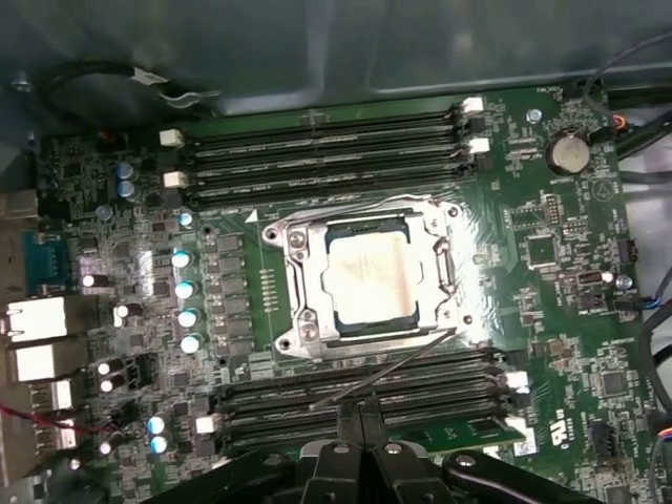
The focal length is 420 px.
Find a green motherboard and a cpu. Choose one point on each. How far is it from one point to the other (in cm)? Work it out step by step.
Green motherboard: pixel (546, 253), depth: about 21.9 cm
Cpu: pixel (366, 277), depth: about 20.5 cm
Difference across the image: about 9.7 cm
Depth difference = 21.9 - 20.5 = 1.4 cm
Straight-line distance = sqrt(difference across the image^2 + depth difference^2) = sqrt(9.7^2 + 1.4^2) = 9.8 cm
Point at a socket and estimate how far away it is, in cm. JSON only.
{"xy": [296, 281], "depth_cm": 20.8}
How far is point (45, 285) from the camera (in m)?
0.20
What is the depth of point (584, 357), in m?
0.22
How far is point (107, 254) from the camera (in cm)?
20.7
